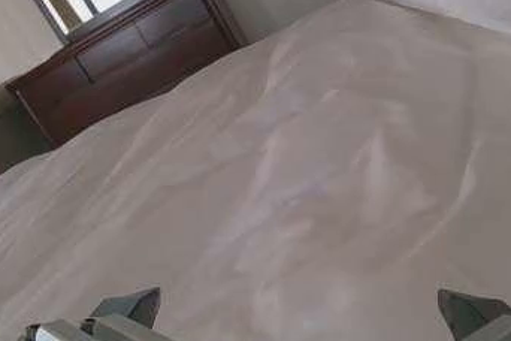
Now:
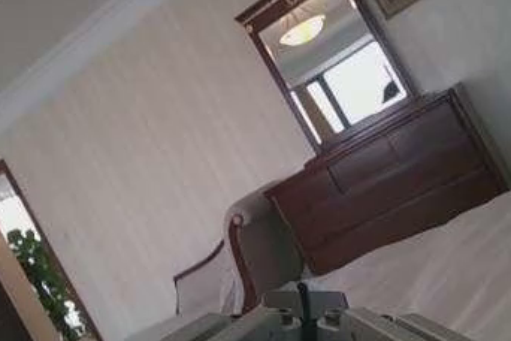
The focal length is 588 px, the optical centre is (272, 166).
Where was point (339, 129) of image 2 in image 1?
[88, 19]
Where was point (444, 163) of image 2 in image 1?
[193, 49]
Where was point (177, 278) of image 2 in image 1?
out of view
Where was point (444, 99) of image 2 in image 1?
out of view
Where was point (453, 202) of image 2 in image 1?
hidden
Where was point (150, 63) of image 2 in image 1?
out of view
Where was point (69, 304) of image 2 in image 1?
out of view
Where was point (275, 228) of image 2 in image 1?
[22, 124]
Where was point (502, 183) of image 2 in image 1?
hidden
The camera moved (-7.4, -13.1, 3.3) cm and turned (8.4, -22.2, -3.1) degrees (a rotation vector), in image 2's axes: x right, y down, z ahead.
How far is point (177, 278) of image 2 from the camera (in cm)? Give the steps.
In image 1: out of view, so can't triangulate
Depth by eye ≈ 409.2 cm
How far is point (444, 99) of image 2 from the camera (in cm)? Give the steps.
In image 1: out of view, so can't triangulate
Depth by eye ≈ 283.2 cm
